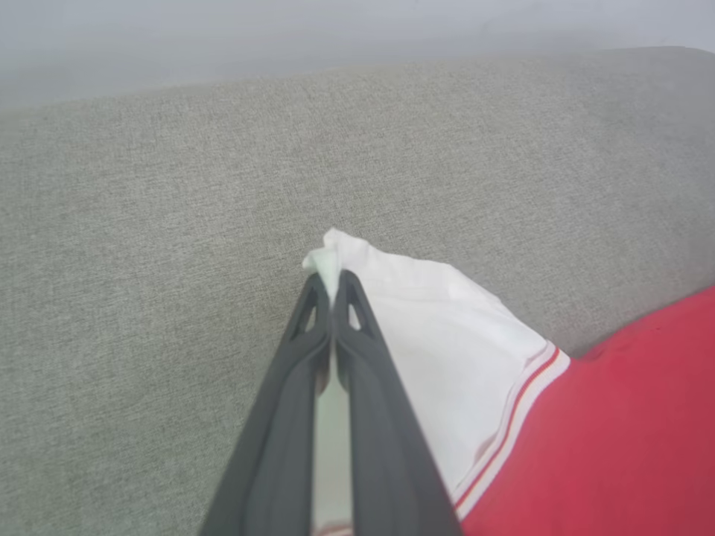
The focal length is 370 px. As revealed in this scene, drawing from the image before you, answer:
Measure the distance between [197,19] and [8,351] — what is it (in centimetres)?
35.0

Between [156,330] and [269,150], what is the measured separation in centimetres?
13.3

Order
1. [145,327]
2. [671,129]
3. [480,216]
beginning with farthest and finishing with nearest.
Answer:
[671,129], [480,216], [145,327]

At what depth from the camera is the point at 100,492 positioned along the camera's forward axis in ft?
0.51

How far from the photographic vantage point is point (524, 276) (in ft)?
0.80

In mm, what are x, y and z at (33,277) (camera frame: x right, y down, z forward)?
(-168, 5, 180)

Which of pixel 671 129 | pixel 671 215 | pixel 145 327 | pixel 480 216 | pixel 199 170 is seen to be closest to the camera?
pixel 145 327

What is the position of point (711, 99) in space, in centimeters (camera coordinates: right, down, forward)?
(42.8, -20.3, 42.0)

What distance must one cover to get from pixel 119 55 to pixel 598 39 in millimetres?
654

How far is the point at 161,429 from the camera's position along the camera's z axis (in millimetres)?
169

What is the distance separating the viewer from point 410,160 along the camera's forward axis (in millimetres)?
263

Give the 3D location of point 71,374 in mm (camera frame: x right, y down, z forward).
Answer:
(-136, 51, 168)

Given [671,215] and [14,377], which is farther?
[671,215]

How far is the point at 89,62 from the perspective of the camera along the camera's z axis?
1.189 feet

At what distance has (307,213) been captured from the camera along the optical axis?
0.23m

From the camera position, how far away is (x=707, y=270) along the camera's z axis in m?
0.29

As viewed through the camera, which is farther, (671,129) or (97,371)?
(671,129)

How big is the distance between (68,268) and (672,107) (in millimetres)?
559

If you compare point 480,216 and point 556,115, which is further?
point 556,115

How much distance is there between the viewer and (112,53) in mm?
361

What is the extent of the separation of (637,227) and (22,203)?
0.42 meters

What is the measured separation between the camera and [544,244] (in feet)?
0.85

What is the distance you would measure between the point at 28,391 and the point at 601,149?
1.412 ft
